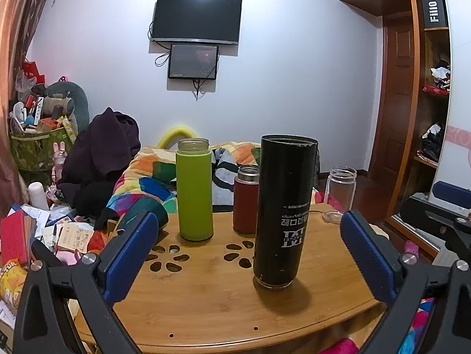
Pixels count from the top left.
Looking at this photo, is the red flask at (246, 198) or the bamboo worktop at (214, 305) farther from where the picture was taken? The red flask.
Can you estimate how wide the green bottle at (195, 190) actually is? 0.061 metres.
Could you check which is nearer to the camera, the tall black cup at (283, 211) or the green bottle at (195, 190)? The tall black cup.
